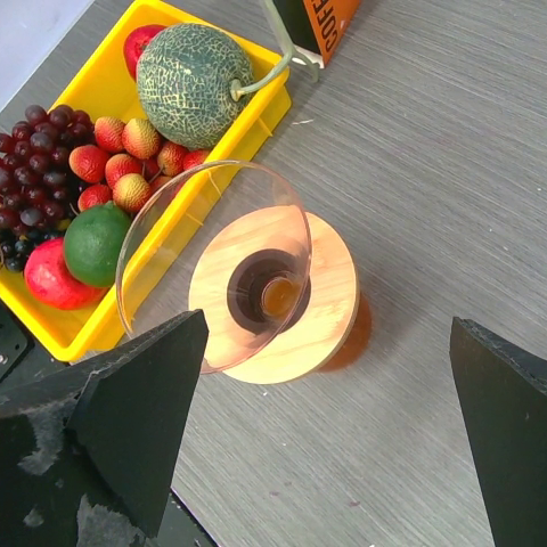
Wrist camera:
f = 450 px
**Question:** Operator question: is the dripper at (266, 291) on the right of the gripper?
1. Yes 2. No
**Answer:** 2. No

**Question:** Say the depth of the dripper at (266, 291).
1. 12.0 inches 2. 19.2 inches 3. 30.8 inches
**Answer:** 1. 12.0 inches

